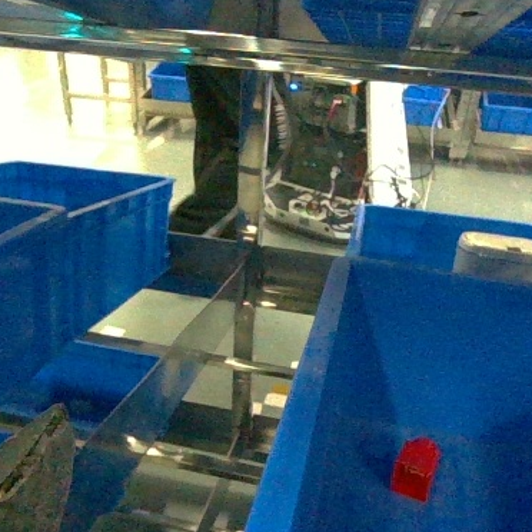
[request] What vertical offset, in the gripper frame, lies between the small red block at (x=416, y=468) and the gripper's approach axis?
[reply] Just 29.7 cm down.
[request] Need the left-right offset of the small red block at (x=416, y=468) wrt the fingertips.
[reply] Something like 12.0 cm to the right.
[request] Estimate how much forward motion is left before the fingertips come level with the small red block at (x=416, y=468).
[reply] It's 27.0 cm.
